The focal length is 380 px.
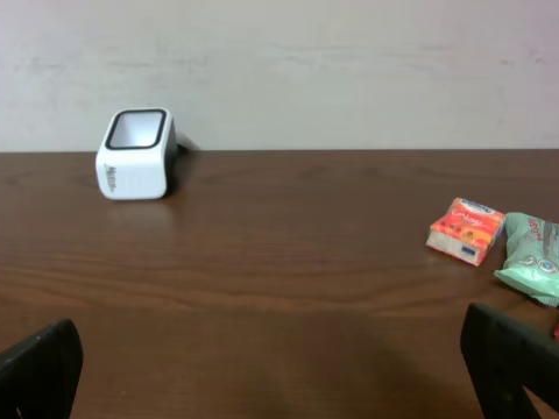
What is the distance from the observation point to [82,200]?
1.589 feet

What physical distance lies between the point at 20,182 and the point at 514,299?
627mm

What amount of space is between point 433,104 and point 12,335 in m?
0.579

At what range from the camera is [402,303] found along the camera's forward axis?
33.2 centimetres

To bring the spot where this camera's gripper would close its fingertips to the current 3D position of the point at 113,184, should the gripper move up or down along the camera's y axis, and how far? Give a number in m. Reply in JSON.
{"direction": "up", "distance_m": 0.066}

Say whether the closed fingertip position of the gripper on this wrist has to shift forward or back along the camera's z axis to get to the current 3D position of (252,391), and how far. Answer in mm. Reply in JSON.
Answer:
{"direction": "forward", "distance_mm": 166}

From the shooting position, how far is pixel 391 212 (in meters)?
0.454

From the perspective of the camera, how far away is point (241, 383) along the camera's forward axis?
0.874 feet

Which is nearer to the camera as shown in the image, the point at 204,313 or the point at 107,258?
the point at 204,313

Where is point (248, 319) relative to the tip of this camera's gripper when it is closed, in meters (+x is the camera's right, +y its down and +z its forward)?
(-0.022, 0.058, 0.221)

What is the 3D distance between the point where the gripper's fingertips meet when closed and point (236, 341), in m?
0.215

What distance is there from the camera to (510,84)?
545mm

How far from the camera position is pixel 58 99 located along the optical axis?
1.911ft

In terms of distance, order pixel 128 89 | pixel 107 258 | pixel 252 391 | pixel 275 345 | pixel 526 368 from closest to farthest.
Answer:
pixel 526 368
pixel 252 391
pixel 275 345
pixel 107 258
pixel 128 89

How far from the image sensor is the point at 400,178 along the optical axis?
1.720ft

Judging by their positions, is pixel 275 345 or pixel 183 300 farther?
pixel 183 300

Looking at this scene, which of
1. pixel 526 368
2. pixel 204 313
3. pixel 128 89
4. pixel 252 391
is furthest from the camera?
pixel 128 89

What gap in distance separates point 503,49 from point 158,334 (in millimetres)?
557

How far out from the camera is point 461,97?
1.826ft

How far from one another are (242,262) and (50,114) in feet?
1.486

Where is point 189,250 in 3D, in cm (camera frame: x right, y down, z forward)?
(-9.5, 4.4, 39.4)

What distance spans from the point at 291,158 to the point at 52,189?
34.6 centimetres

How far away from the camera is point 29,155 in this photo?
2.021ft

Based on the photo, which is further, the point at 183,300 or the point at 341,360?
the point at 183,300

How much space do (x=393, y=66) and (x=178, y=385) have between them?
0.483 meters

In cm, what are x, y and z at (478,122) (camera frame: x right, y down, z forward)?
(29.6, -13.0, 57.6)

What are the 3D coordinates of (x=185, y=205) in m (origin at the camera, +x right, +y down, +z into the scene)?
(-0.118, -0.005, 0.470)
